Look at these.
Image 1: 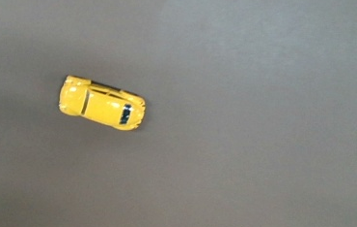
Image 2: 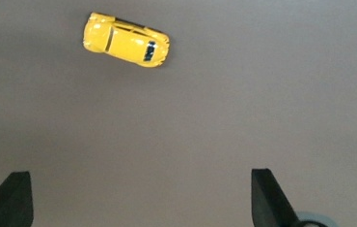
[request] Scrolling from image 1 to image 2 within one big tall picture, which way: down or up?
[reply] down
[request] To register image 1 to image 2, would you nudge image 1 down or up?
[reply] up
